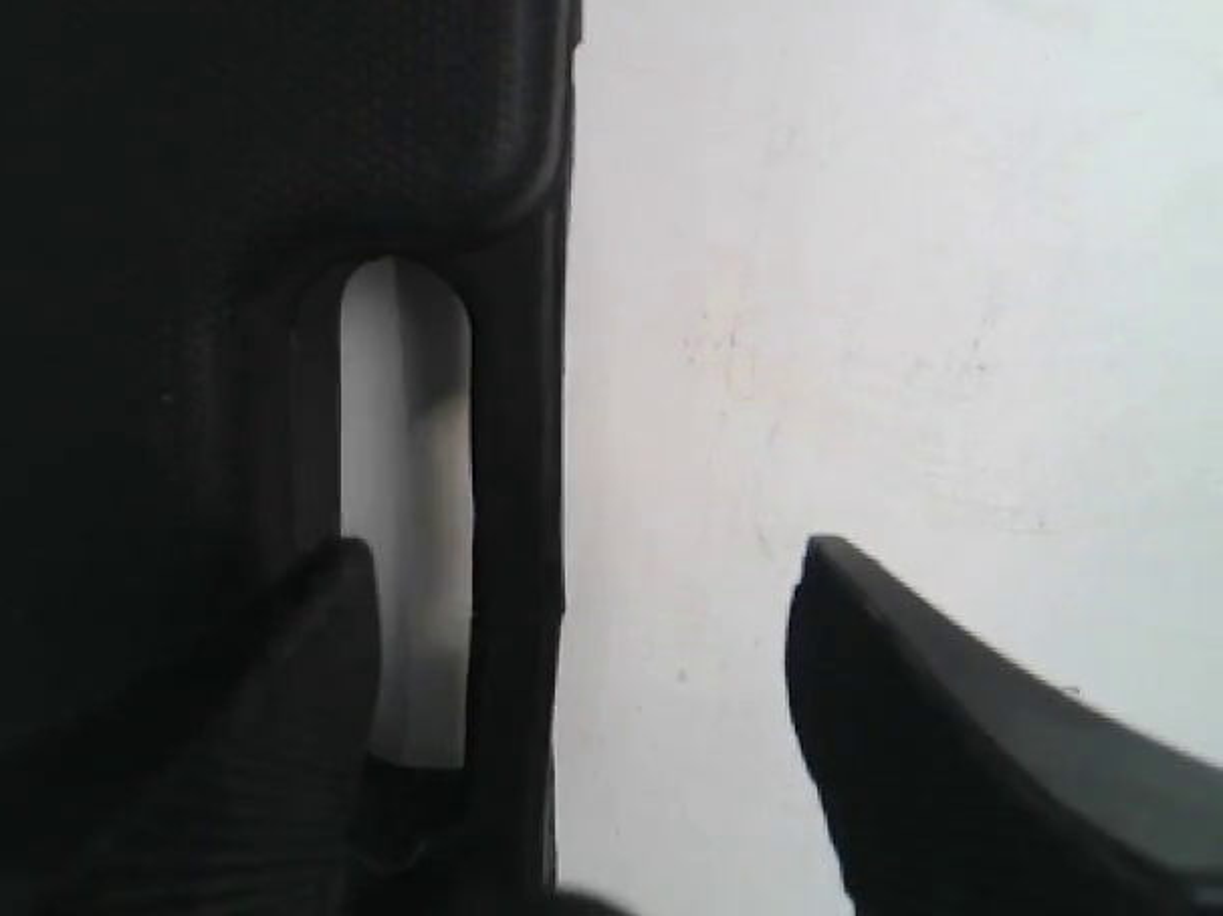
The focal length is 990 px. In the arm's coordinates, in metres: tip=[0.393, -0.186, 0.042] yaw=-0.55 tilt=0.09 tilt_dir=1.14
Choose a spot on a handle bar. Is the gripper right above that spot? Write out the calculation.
Handle bar: pixel (511, 473)
Going straight down, the gripper lands at: (586, 450)
Offset right in the image ~ -0.011 m
Offset up in the image ~ 0.013 m (measured in the arm's xy plane; from this camera angle, the point appears below the landing spot)
Image right, in the arm's axes = (cos(yaw), sin(yaw)) = (cos(-0.55), sin(-0.55)) = (0.853, -0.523)
Image up, in the arm's axes = (-sin(yaw), cos(yaw)) = (0.523, 0.853)
Move = offset right * image right + offset up * image up = -0.011 * (0.853, -0.523) + 0.013 * (0.523, 0.853) = (-0.003, 0.017) m
Target = tip + move = (0.393, -0.186) + (-0.003, 0.017) = (0.390, -0.169) m
Distance to move = sqrt((-0.003)**2 + 0.017**2) = 0.017 m
Lined up (within 0.02 m)? 0.017 < 0.02, so yes
